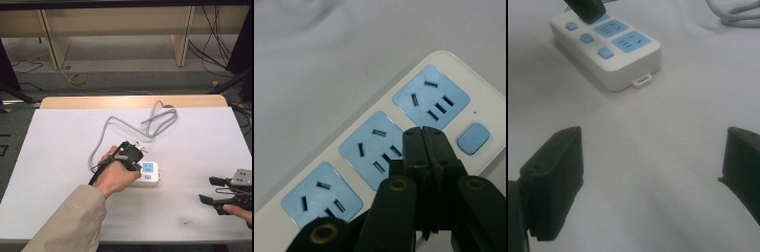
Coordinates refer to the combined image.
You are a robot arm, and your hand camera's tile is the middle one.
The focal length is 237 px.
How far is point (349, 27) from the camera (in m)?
0.192
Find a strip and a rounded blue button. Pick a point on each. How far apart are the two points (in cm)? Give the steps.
Strip: at (390, 151), depth ≈ 13.3 cm
Rounded blue button: at (472, 137), depth ≈ 13.1 cm
Offset across the image ≈ 4.7 cm
Depth offset = 13.3 − 13.1 = 0.2 cm
Total distance = √(offset across the image² + depth offset²) = √(4.7² + 0.2²) = 4.7 cm
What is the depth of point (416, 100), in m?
0.140
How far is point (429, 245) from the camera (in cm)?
14.5
